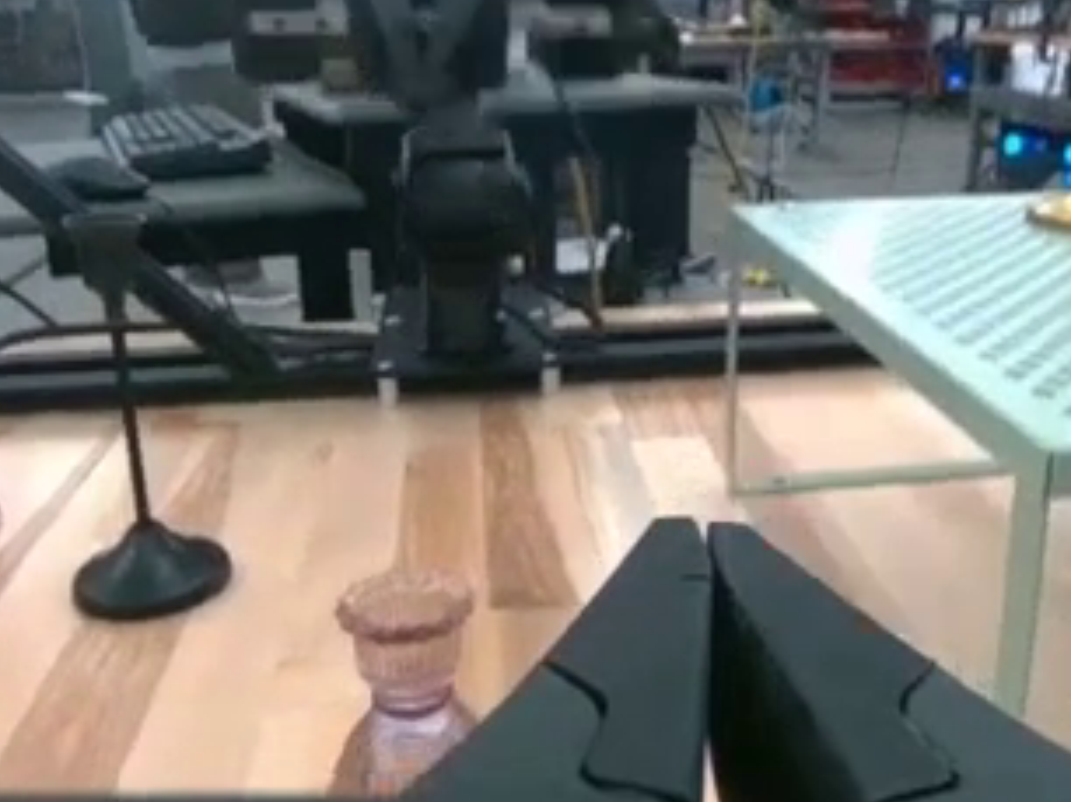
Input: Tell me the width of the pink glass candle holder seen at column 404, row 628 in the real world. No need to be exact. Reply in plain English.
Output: The physical width of the pink glass candle holder seen at column 404, row 628 comes out to 3 cm.
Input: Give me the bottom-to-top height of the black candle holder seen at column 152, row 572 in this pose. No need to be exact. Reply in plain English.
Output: The black candle holder seen at column 152, row 572 stands 17 cm high.
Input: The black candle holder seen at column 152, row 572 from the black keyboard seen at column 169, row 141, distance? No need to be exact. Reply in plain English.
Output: Going straight from the black candle holder seen at column 152, row 572 to the black keyboard seen at column 169, row 141 covers 84 cm.
